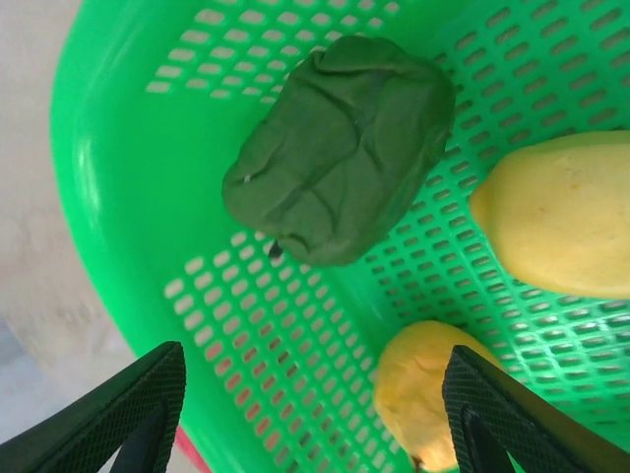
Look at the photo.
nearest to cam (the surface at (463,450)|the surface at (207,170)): The surface at (463,450)
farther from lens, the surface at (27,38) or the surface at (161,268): The surface at (27,38)
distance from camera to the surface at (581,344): 0.156 m
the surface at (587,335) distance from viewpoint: 0.153 m
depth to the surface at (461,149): 0.152 m
